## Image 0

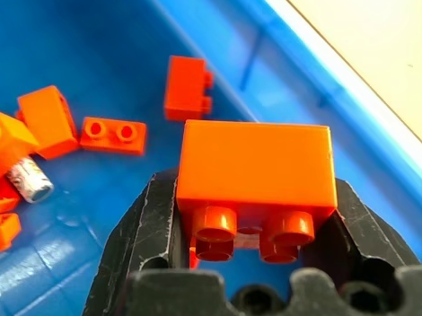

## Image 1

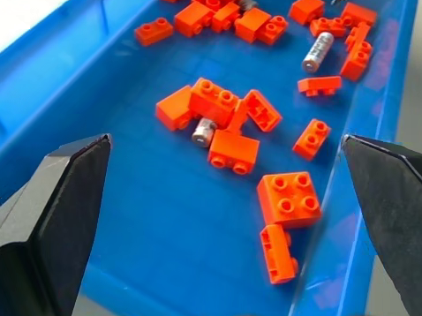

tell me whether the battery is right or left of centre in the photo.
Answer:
Right
